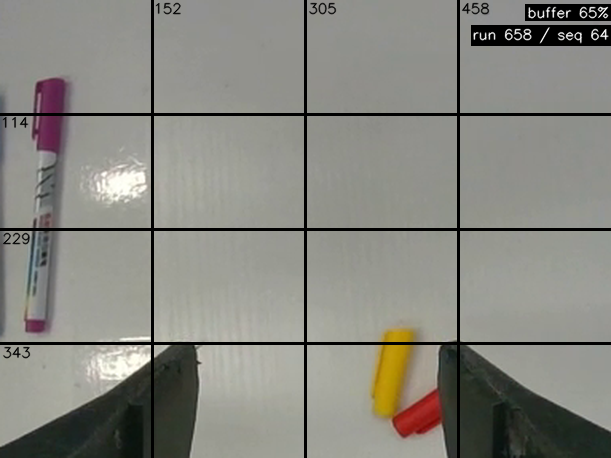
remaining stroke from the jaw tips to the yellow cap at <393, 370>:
7 cm
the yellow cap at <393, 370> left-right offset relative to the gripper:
3 cm to the right
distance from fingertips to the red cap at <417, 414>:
15 cm
